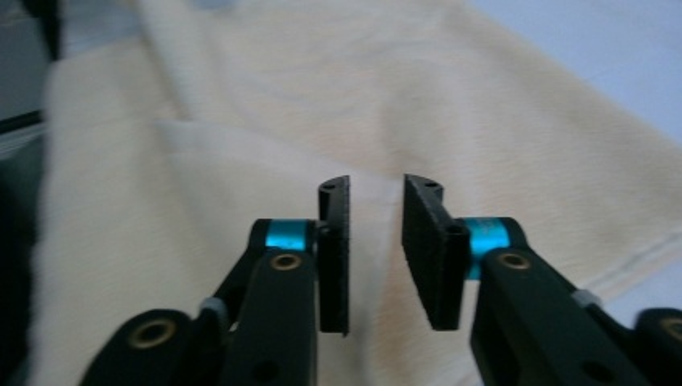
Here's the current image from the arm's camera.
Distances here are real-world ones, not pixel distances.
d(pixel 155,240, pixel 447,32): 10.5 inches
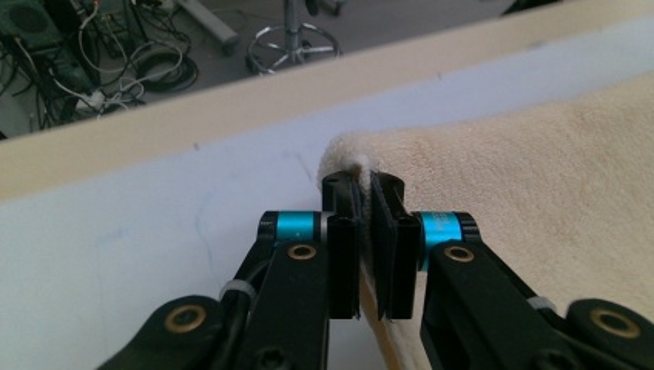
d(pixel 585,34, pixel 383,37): 48.2 inches
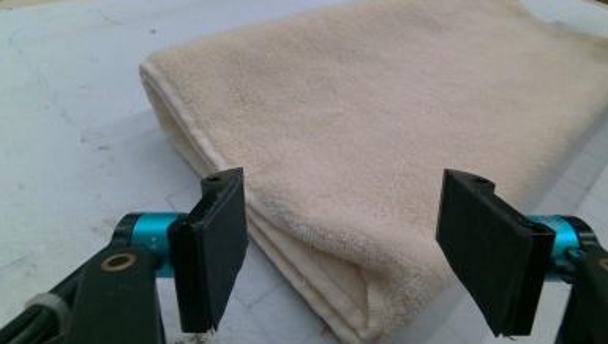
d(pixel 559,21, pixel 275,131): 16.3 inches
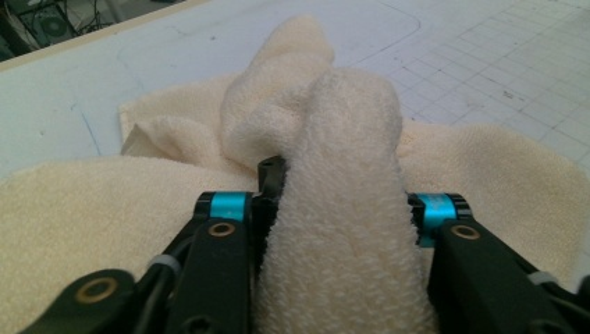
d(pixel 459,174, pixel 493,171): 0.7 inches
